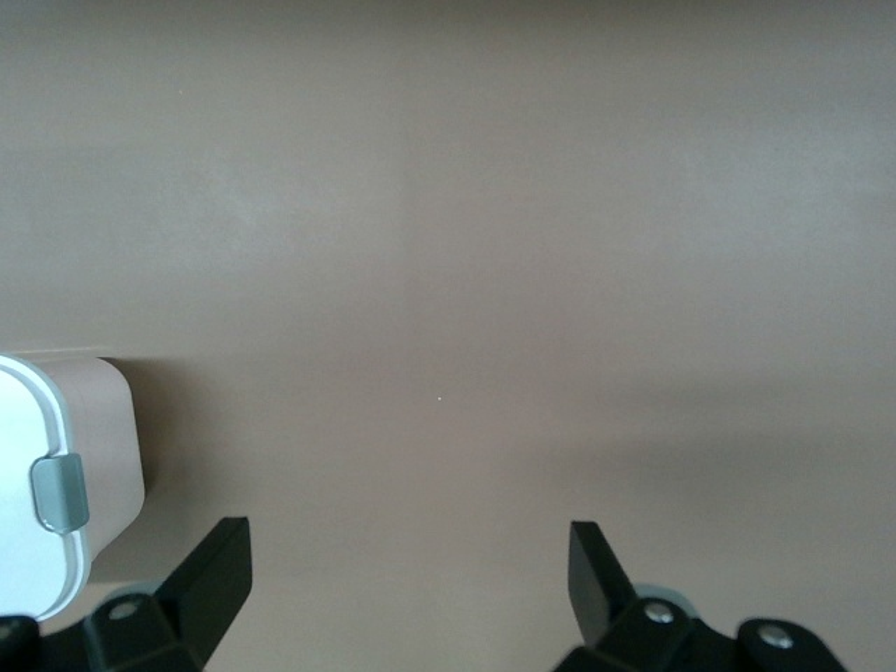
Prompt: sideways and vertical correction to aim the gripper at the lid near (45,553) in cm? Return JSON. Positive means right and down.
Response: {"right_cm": -32.4, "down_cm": 15.1}

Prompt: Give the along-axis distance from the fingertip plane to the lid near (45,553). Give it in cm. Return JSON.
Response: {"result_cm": 27.0}

